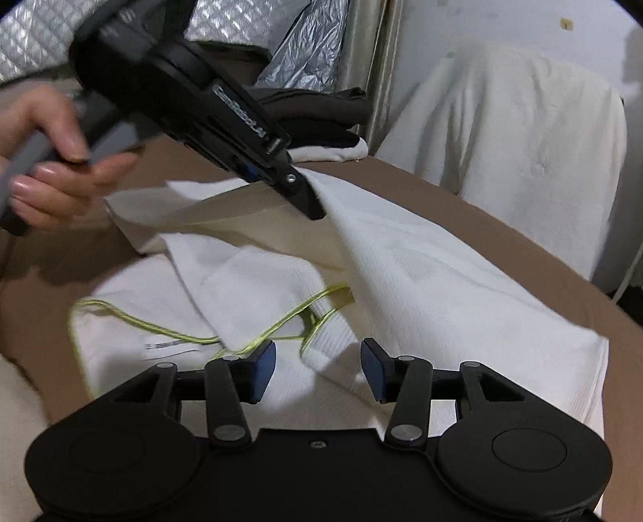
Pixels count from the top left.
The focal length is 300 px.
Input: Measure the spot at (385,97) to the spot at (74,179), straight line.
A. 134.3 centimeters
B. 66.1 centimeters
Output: A
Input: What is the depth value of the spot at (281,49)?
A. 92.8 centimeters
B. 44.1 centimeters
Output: A
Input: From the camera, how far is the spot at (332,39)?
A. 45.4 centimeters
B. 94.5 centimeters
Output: B
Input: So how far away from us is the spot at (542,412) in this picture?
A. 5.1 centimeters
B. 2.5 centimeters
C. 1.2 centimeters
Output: A
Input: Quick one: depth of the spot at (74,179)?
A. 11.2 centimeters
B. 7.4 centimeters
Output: A
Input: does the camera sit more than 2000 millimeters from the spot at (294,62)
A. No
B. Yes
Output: A
